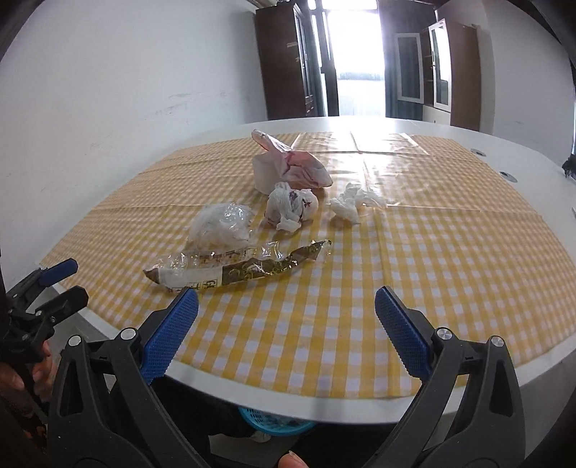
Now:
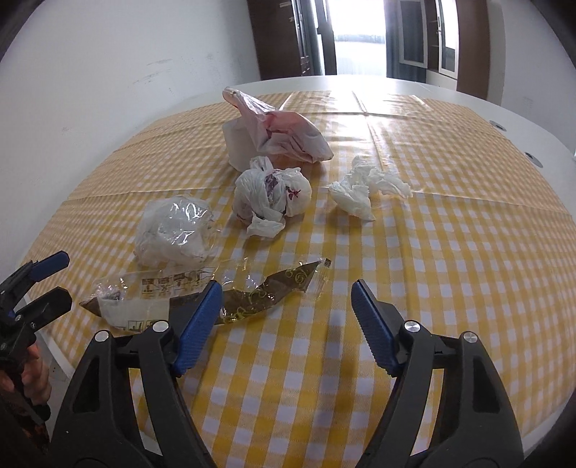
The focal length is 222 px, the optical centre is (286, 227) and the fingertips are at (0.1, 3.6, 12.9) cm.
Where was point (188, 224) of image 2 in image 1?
[239, 219]
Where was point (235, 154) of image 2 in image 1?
[262, 180]
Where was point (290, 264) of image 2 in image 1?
[306, 244]
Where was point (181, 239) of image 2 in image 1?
[234, 227]
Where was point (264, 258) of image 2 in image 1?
[287, 245]
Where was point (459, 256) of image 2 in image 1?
[422, 242]
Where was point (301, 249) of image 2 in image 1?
[312, 238]
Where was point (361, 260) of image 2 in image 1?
[351, 244]
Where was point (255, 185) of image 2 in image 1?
[282, 198]
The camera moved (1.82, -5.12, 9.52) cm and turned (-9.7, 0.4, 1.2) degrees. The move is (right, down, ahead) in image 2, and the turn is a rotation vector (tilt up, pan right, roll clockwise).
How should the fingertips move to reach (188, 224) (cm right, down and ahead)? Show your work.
Match in image 1: (239, 219)
Lens distortion: too large to triangulate
Depth ~ 17.1 cm
Right of the camera ~ -8.2 cm
Down from the camera ~ -0.2 cm
Offset = (right, down, depth) - fingertips = (-8.2, -0.2, 17.1) - (0.1, 3.6, 12.9) = (-8.3, -3.8, 4.2) cm
Between the fingers? no
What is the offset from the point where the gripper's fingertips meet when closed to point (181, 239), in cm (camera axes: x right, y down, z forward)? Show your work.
Match in image 1: (234, 227)
Lens distortion: too large to triangulate
Depth ~ 16.2 cm
Right of the camera ~ -8.4 cm
Down from the camera ~ 0.9 cm
Offset = (right, down, depth) - fingertips = (-8.4, 0.9, 16.2) - (0.1, 3.6, 12.9) = (-8.5, -2.7, 3.3) cm
Between the fingers? no
